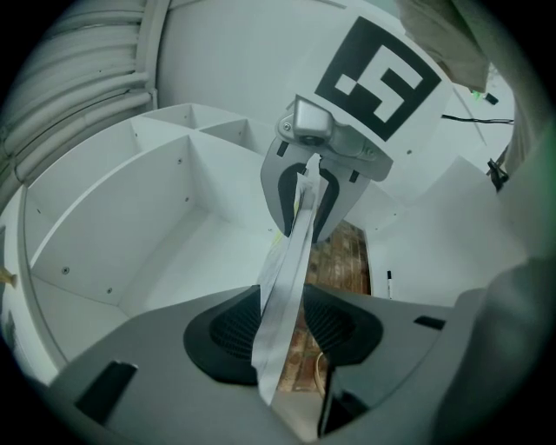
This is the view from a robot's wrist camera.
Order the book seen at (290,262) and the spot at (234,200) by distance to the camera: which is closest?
book seen at (290,262)
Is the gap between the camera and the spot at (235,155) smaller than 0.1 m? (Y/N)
N
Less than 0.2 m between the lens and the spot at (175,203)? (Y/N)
N
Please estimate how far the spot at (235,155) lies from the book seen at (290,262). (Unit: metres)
0.241
